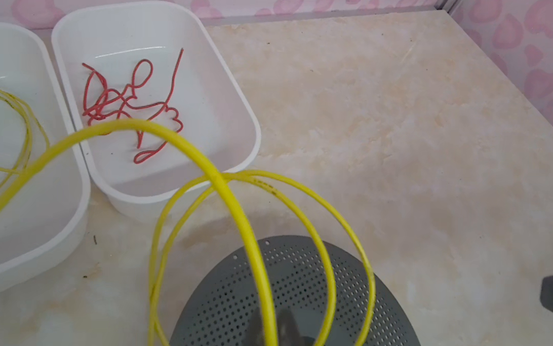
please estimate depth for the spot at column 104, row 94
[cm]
Its depth is about 38.6 cm.
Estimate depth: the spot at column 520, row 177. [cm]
Looks like 52.9 cm.
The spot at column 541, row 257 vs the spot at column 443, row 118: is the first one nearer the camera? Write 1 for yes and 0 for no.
1
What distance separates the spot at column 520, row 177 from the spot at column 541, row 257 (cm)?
Around 11.9 cm, point to point.
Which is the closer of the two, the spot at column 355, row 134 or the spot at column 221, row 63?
The spot at column 221, row 63, I think.
